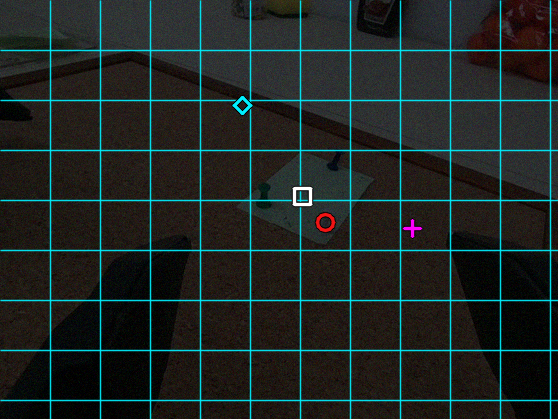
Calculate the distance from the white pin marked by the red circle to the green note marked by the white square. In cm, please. 2.8 cm
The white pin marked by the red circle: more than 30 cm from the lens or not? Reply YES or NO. NO
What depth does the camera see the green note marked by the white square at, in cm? 21.1 cm
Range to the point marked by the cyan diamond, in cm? 30.5 cm
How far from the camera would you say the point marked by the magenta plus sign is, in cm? 19.9 cm
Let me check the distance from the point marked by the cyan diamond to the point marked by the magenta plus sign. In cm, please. 17.1 cm
